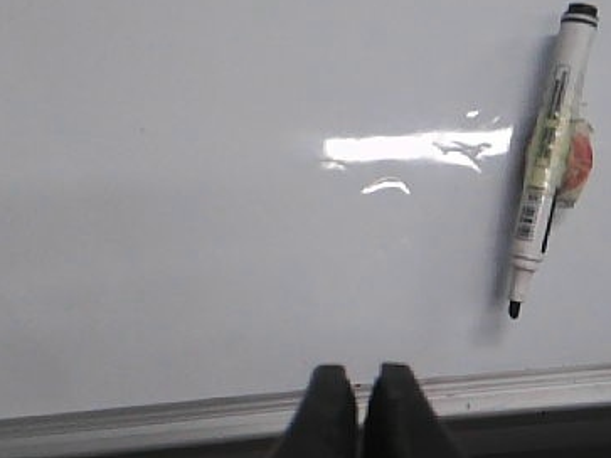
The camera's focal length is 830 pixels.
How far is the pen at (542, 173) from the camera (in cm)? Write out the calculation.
Actual span ≈ 13.4 cm
Edge pixels: (511, 315), (580, 4)
Apparent span = √((580 − 511)² + (315 − 4)²) = 319 px
Depth = focal length × actual span ÷ apparent span = 830 × 13.4 ÷ 319 = 34.9 cm
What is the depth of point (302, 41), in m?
0.360
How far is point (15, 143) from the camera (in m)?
0.350
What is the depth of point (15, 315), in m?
0.351
